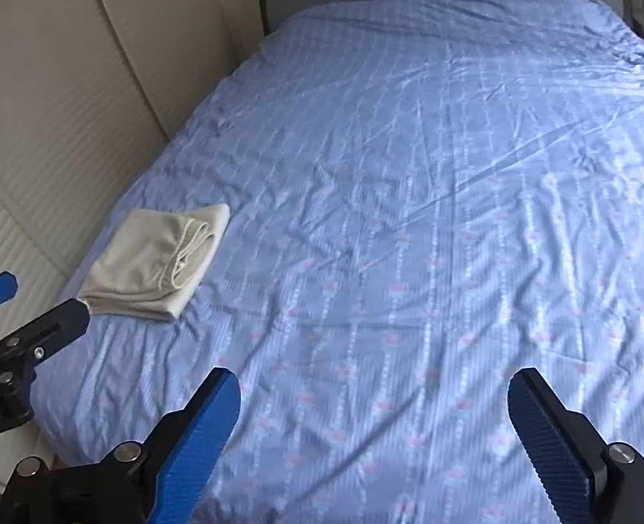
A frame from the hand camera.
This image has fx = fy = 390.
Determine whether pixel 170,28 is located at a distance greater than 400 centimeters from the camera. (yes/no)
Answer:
no
